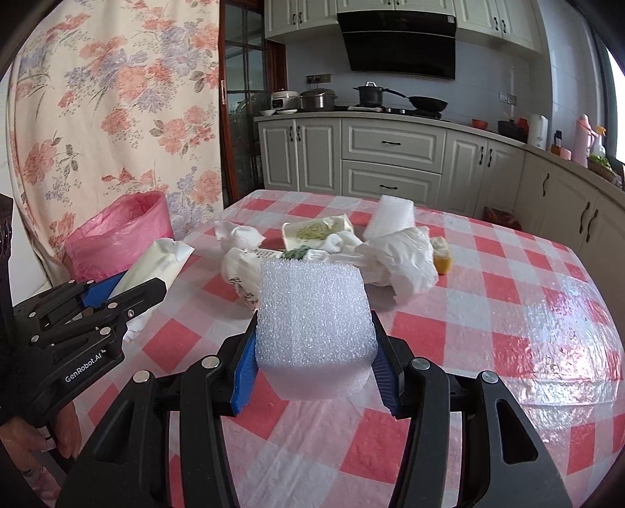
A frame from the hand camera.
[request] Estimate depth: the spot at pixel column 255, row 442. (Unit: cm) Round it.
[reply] roughly 14 centimeters
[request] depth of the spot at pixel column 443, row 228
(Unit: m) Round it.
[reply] roughly 0.38 meters
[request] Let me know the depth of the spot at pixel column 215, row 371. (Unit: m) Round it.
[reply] roughly 0.07 meters
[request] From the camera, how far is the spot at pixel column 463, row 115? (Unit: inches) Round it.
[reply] roughly 57 inches
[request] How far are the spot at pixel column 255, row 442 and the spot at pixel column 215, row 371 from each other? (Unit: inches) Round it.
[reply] roughly 5 inches
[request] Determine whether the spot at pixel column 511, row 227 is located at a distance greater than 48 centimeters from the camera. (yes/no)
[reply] yes
